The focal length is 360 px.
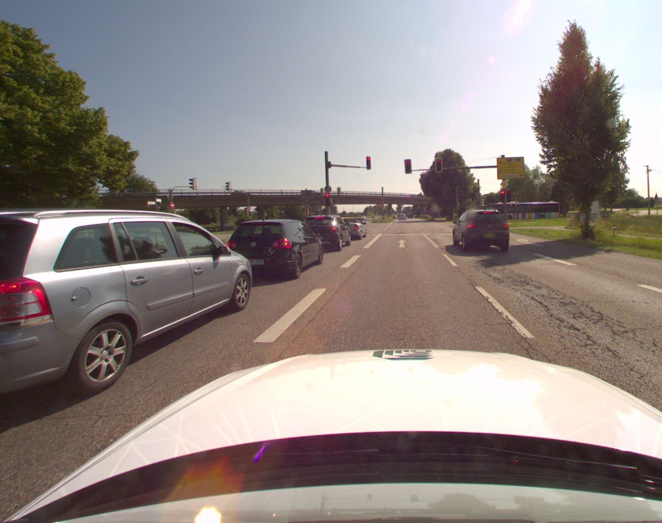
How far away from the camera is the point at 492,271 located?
29.1ft

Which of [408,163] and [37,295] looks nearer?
[37,295]

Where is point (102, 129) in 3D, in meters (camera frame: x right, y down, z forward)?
(-13.67, -8.14, 24.29)

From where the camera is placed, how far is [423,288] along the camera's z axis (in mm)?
7088

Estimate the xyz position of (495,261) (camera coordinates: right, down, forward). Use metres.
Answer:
(5.15, 0.04, 10.53)

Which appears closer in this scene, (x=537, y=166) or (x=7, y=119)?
(x=7, y=119)

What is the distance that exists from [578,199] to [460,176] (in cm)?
5213

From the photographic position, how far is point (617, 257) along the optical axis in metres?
10.4

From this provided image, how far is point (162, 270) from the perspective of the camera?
4.45 meters

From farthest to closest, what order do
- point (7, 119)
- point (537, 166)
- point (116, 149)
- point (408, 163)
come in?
1. point (537, 166)
2. point (408, 163)
3. point (116, 149)
4. point (7, 119)

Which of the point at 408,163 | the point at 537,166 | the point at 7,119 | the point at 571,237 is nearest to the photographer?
the point at 571,237

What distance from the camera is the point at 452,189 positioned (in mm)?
69646

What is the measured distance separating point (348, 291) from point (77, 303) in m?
4.53

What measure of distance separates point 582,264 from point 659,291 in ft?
12.3

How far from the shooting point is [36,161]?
23.4 m

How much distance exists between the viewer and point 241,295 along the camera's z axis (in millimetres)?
6422

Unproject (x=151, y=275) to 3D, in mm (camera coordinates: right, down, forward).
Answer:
(-1831, 118, 4301)

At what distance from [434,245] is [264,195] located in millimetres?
64167

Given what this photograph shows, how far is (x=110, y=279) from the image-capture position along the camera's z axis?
3.81 meters

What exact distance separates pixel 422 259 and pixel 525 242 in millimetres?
8356

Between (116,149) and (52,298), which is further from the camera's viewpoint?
(116,149)

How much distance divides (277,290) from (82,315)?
15.3 feet

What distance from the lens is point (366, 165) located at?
31.6 m
